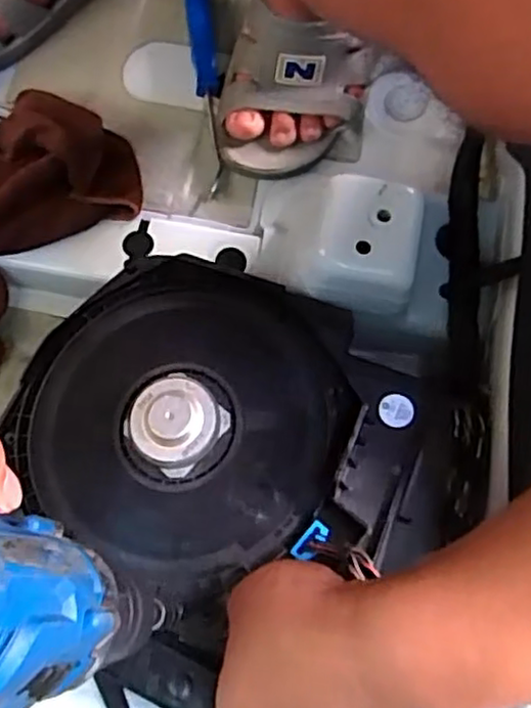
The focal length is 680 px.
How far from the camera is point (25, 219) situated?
1.652ft

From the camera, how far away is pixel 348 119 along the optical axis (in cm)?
57.1

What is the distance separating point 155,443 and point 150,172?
10.17 inches

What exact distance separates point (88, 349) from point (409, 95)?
365 millimetres

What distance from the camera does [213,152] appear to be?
22.88 inches

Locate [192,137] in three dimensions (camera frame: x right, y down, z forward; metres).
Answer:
(-0.063, -0.189, 0.587)

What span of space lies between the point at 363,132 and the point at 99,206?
23.9cm

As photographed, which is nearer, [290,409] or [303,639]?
[303,639]

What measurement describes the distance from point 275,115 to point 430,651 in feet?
1.453

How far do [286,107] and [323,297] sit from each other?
0.638 ft

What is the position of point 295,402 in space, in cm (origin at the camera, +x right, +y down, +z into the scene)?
(1.9, 3.1, 45.0)

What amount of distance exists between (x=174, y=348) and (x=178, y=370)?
1.7 centimetres

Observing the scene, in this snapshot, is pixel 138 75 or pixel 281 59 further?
pixel 138 75

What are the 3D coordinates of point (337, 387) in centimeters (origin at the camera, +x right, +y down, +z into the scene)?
(4.6, 2.1, 44.6)

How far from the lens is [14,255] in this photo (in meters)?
0.513

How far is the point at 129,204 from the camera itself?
528 mm

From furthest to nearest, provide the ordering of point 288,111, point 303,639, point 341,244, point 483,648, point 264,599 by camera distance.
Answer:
1. point 288,111
2. point 341,244
3. point 264,599
4. point 303,639
5. point 483,648

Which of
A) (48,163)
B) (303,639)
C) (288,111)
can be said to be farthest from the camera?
(288,111)

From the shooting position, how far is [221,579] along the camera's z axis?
0.412m

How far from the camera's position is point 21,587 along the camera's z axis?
19.9 cm

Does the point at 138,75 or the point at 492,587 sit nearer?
the point at 492,587

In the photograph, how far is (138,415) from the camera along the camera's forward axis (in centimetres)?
43.8

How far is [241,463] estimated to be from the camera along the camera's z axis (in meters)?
0.446
